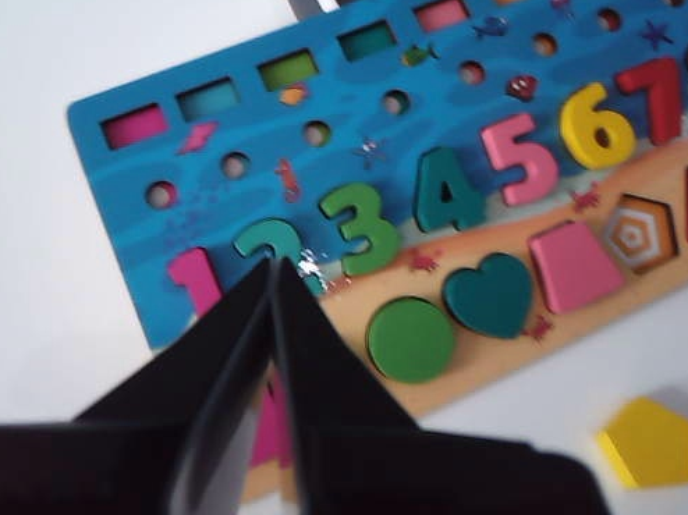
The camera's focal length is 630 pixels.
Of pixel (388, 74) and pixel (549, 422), pixel (388, 74) is higher.
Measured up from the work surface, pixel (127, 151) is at 0.039 meters.
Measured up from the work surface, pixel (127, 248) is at 0.029 meters.
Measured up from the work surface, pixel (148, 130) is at 0.040 meters.
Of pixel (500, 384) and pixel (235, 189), pixel (500, 384) is lower.
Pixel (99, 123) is 0.042 meters above the work surface.
